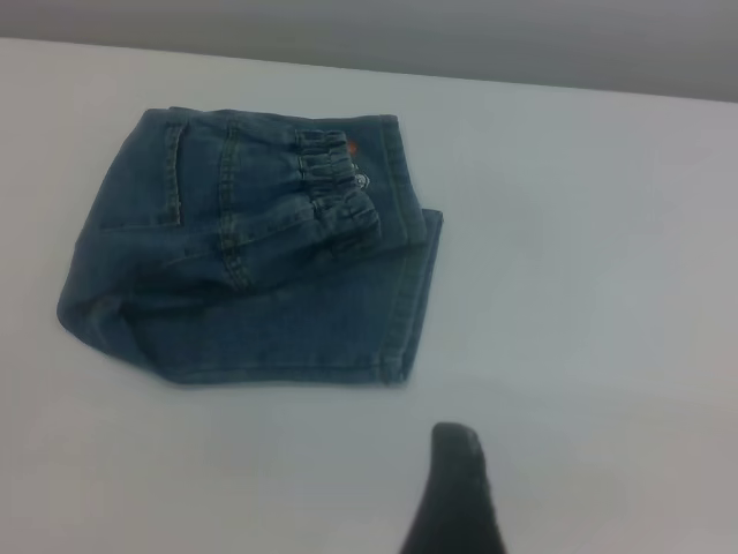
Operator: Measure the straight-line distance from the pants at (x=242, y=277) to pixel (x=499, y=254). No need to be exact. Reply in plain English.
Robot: The straight-line distance between the pants at (x=242, y=277) and pixel (x=499, y=254) is 8 inches.
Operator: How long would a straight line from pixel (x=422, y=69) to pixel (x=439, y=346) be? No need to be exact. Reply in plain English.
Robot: The distance from pixel (x=422, y=69) to pixel (x=439, y=346) is 16 inches.
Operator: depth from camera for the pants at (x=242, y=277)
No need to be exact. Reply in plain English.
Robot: The estimated depth of the pants at (x=242, y=277) from the camera is 21 inches.
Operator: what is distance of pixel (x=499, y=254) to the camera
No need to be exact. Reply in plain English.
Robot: The depth of pixel (x=499, y=254) is 23 inches.
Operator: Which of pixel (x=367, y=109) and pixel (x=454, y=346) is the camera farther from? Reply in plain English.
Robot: Between pixel (x=367, y=109) and pixel (x=454, y=346), the one lying at greater depth is pixel (x=367, y=109).
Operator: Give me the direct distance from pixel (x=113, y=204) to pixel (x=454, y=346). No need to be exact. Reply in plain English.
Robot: A straight line from pixel (x=113, y=204) to pixel (x=454, y=346) would be 12 inches long.
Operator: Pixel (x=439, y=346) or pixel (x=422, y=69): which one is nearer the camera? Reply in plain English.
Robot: Between pixel (x=439, y=346) and pixel (x=422, y=69), the one more in the foreground is pixel (x=439, y=346).
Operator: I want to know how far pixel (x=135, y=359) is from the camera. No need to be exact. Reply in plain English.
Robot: Relative to the camera, pixel (x=135, y=359) sits at a depth of 19 inches.
